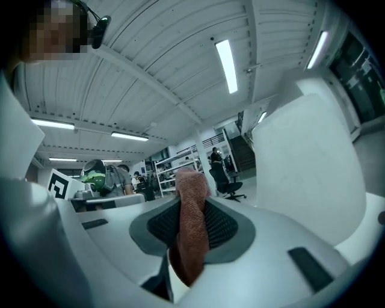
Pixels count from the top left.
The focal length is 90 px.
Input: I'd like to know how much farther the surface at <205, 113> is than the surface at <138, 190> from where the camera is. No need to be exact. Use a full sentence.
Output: The additional distance from the camera to the surface at <205, 113>, beyond the surface at <138, 190>, is 1.1 m.
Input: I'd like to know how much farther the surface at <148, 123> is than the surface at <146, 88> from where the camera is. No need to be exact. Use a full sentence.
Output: The additional distance from the camera to the surface at <148, 123>, beyond the surface at <146, 88>, is 1.1 m.
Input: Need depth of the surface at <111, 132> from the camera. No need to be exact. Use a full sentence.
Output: The depth of the surface at <111, 132> is 2.1 m.
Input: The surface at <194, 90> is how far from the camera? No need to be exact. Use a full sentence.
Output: The range from the camera to the surface at <194, 90> is 2.0 m.
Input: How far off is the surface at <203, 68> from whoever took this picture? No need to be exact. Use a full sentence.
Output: The distance from the camera to the surface at <203, 68> is 1.5 m.
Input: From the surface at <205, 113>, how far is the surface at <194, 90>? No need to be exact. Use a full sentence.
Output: The actual distance between the surface at <205, 113> and the surface at <194, 90> is close to 1.1 m.
